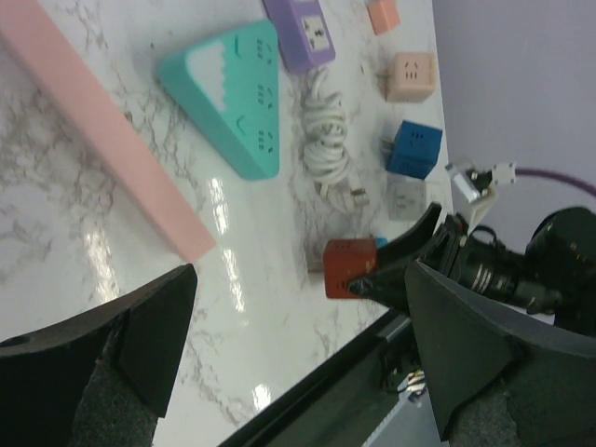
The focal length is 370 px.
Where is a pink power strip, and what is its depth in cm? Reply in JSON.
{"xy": [35, 41], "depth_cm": 20.2}
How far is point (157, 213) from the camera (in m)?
0.26
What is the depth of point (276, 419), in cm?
39.8
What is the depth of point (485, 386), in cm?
8.4
